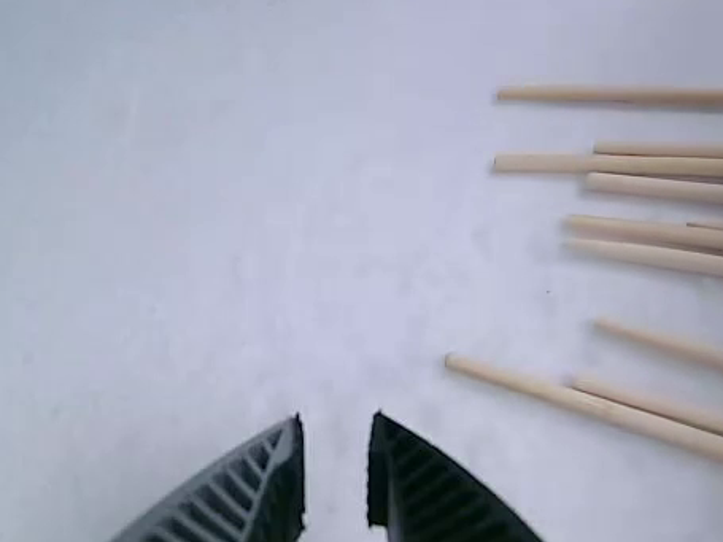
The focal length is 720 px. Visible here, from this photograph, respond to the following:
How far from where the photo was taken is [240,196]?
294 mm

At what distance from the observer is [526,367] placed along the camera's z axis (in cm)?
21.7

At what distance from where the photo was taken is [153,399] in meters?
0.244

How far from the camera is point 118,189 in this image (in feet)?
1.036

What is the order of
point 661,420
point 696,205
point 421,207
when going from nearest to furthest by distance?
1. point 661,420
2. point 696,205
3. point 421,207

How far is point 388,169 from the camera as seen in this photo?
0.921 feet

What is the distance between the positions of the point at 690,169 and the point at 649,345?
0.223 feet

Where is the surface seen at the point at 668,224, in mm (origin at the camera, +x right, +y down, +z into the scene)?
(98, -15, 233)

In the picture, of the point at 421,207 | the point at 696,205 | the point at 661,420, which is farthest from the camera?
the point at 421,207

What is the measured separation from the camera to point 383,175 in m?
0.279

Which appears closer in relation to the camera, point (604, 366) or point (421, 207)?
point (604, 366)

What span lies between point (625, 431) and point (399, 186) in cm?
12.2

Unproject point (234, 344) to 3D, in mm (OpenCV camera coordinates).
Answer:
(-45, 26, 250)

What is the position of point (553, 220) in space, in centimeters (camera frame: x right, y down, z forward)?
(6.5, -1.7, 24.6)

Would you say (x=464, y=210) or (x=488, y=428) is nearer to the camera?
(x=488, y=428)

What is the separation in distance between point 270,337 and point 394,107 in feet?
0.376

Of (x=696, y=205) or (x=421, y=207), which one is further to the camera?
(x=421, y=207)

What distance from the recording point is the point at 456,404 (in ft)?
0.706

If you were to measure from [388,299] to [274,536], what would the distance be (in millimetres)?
141

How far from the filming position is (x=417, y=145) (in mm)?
284

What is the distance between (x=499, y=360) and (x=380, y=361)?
38 millimetres

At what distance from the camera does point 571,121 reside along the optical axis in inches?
10.64

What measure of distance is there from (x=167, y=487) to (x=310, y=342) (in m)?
0.065
